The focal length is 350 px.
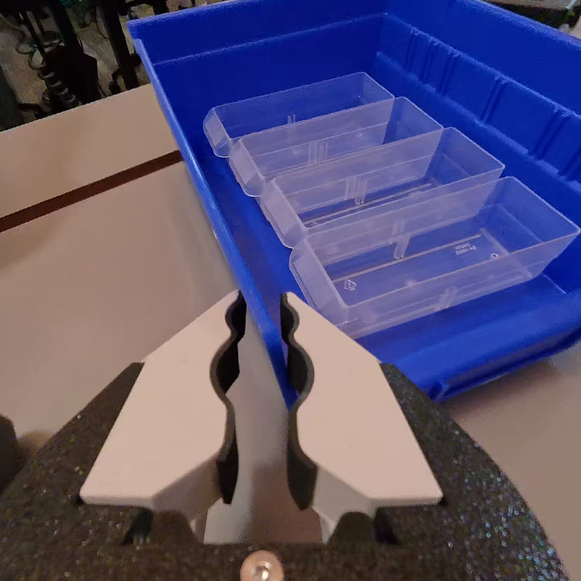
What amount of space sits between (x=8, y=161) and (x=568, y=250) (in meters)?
0.47

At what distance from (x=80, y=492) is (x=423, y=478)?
0.211 feet

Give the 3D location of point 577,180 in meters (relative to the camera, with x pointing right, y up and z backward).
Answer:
(0.158, 0.057, -0.218)

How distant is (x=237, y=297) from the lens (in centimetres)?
12.4

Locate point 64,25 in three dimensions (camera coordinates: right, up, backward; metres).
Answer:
(-0.875, 0.996, -1.434)

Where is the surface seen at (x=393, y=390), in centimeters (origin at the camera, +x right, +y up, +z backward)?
(2.5, -2.6, -8.7)

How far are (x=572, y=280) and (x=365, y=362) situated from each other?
19.4 centimetres

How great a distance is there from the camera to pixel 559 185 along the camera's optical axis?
0.22 m

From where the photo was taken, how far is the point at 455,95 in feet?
0.92

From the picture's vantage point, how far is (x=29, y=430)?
6.88 inches

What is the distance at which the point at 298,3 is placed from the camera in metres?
0.29

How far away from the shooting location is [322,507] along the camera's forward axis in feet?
0.22

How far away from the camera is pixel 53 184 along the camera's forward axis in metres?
0.32

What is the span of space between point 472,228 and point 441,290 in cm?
8.0

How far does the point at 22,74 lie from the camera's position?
6.865ft

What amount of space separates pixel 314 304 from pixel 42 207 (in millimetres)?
260

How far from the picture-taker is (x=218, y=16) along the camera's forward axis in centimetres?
28.0
